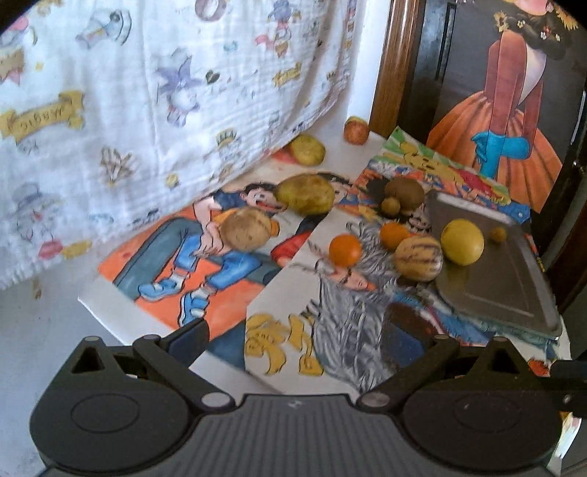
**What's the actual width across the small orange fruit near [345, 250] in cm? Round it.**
3

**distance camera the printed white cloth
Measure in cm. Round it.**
16

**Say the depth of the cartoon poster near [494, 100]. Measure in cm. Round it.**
64

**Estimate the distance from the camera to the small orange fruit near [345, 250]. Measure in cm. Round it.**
27

